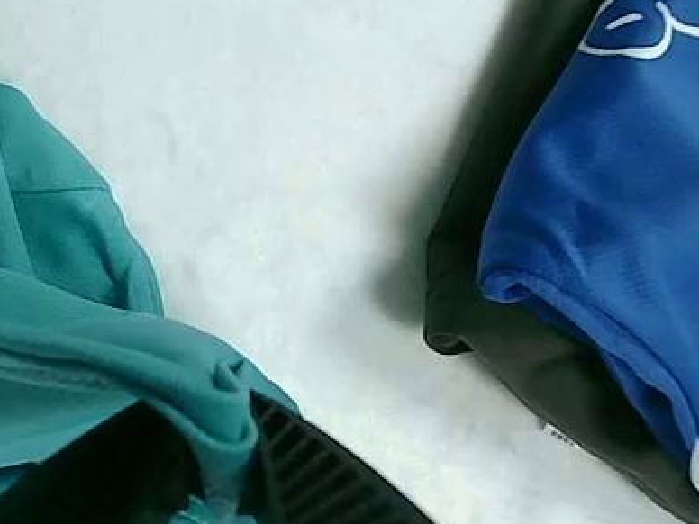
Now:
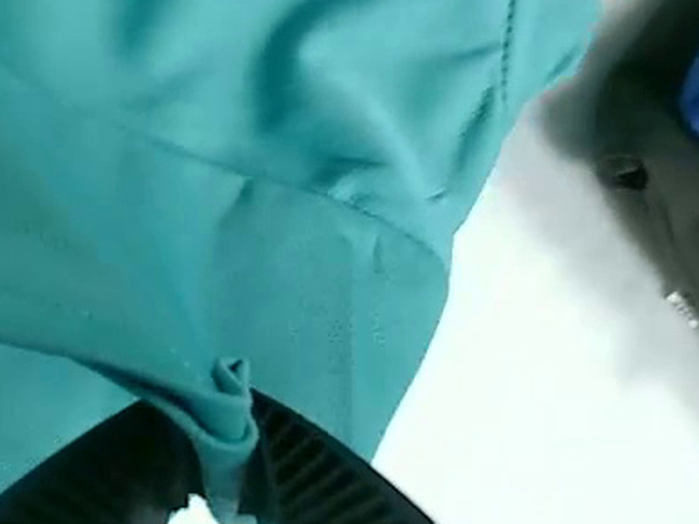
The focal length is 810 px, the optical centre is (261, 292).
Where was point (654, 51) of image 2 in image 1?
[460, 217]
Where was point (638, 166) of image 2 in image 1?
[457, 340]
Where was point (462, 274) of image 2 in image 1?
hidden
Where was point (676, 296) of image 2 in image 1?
[551, 426]
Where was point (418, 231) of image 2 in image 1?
hidden
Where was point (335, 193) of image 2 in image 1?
hidden
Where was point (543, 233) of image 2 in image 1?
[406, 402]
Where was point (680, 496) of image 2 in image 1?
out of view
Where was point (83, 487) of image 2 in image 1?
on the gripper
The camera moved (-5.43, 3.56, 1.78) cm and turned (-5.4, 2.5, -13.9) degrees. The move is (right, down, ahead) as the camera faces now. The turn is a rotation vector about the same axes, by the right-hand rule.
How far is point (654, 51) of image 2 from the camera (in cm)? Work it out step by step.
In image 1: (460, 217)
Lens distortion: small
With the camera's turn undone = (460, 217) rotated by (5.4, -2.5, 13.9) degrees = (446, 187)
Shift in x = 446 - 654 = -208 px
Pixels from centre = 446 - 261 = 185 px
Depth = (focal length × move right - pixels from centre × move ahead) / shift = (810 × (-5.43) - 185 × 1.78) / (-208) = (-4398.3 - 329.3) / (-208) = -4727.6 / (-208) = 22.7 cm
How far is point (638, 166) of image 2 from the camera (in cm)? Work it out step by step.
In image 1: (457, 340)
Lens distortion: small
With the camera's turn undone = (457, 340) rotated by (5.4, -2.5, 13.9) degrees = (412, 305)
Shift in x = 412 - 638 = -226 px
Pixels from centre = 412 - 261 = 151 px
Depth = (focal length × move right - pixels from centre × move ahead) / shift = (810 × (-5.43) - 151 × 1.78) / (-226) = (-4398.3 - 268.78) / (-226) = -4667.08 / (-226) = 20.7 cm
